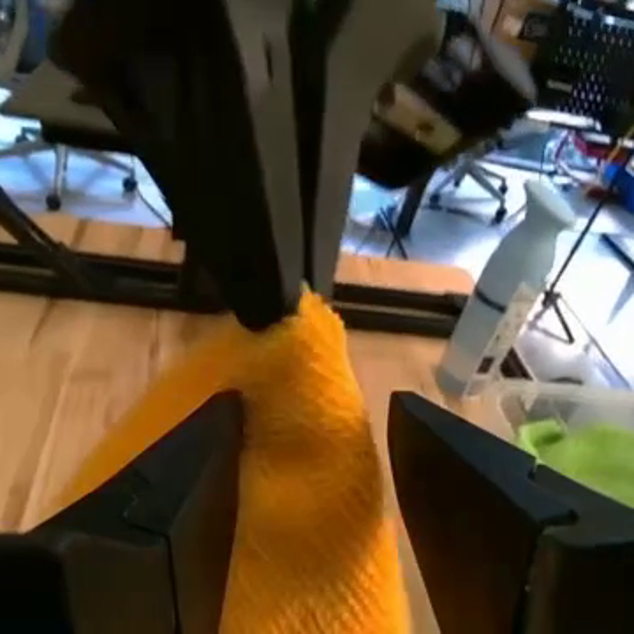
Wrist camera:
Question: Vertical offset of the green towel seen at (606, 457) w.r.t. gripper axis, gripper frame. A rough figure will do.
Answer: down by 176 mm

Question: Work out how far left or right the green towel seen at (606, 457) is from the claw. A rough figure will do.
Answer: right by 227 mm

Question: What's the forward offset of the green towel seen at (606, 457) from the fingertips along the tool axis? A rough figure will do.
Answer: 244 mm

Question: How far off is the bright orange microfibre towel seen at (314, 582) from the hand's fingertips? A rough figure will do.
Answer: 29 mm

